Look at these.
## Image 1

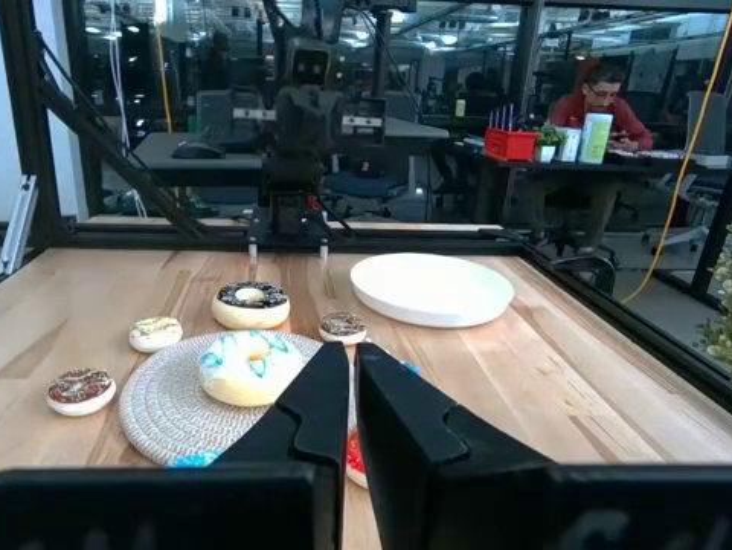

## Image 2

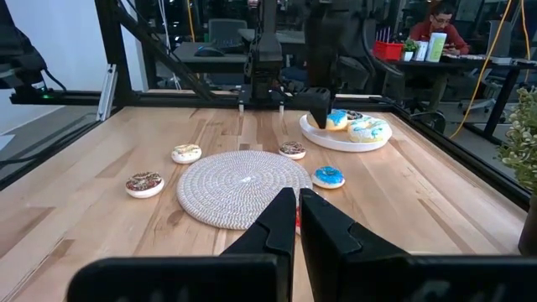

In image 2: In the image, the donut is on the left.
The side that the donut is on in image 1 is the left.
